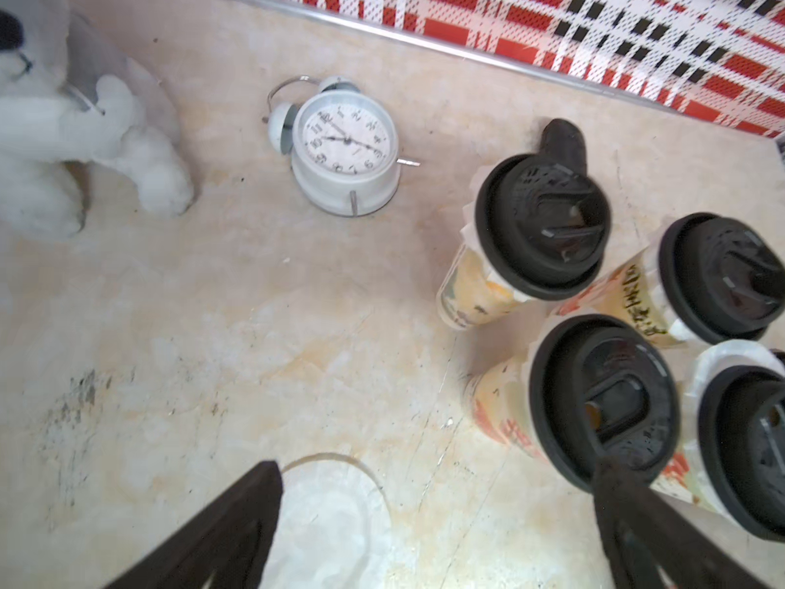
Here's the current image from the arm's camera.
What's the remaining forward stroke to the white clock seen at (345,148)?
0.300m.
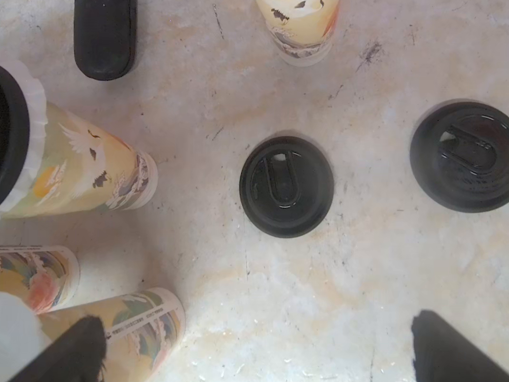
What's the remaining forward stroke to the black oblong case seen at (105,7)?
0.318m.
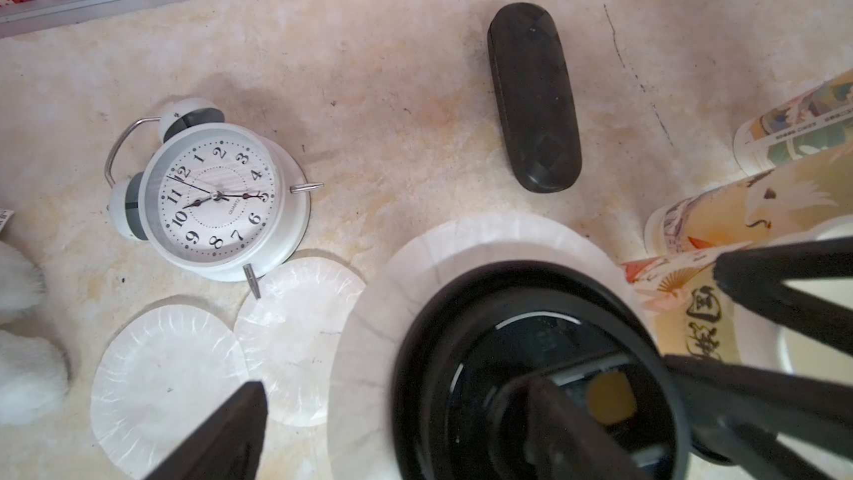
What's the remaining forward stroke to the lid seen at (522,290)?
0.014m.
